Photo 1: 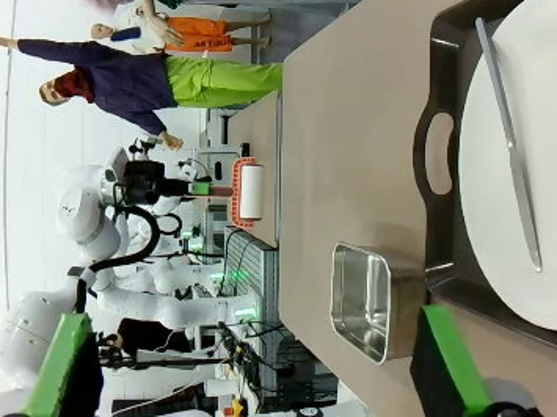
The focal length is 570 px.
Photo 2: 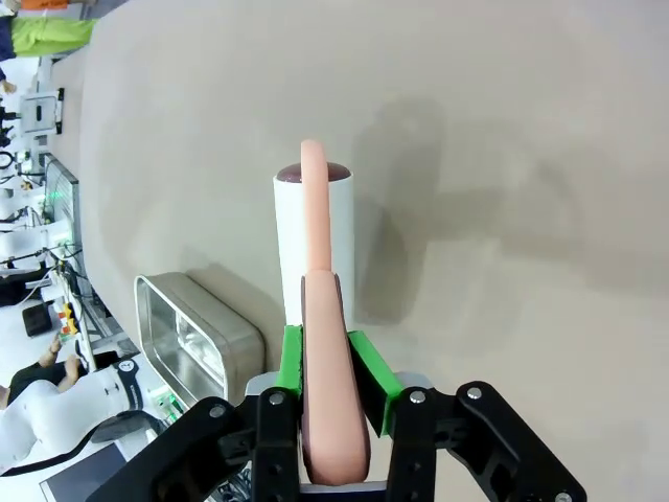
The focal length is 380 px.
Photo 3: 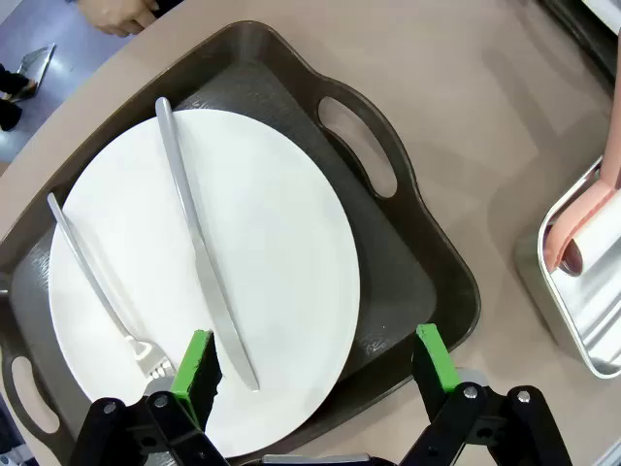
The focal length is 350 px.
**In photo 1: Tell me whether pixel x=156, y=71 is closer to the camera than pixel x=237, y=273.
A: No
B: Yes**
A: No

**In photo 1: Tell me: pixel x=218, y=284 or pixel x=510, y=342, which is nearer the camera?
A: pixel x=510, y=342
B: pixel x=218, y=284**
A: pixel x=510, y=342

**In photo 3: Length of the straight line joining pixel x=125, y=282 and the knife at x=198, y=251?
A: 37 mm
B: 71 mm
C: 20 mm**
B: 71 mm

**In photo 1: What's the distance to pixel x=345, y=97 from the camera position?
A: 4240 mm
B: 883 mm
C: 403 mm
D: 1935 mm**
B: 883 mm

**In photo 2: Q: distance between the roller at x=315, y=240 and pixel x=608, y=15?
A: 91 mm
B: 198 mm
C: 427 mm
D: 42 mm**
B: 198 mm

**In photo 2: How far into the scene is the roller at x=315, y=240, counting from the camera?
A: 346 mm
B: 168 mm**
B: 168 mm

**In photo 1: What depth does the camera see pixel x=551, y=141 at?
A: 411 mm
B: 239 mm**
A: 411 mm

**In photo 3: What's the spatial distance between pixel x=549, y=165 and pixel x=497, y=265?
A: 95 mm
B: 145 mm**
A: 95 mm

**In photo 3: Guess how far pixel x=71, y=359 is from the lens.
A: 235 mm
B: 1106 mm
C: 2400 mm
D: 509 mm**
A: 235 mm

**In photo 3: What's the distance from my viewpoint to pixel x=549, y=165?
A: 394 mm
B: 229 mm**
B: 229 mm

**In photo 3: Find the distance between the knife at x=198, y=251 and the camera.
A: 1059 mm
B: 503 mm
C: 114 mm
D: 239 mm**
D: 239 mm

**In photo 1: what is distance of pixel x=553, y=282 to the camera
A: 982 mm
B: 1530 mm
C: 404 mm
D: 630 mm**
C: 404 mm

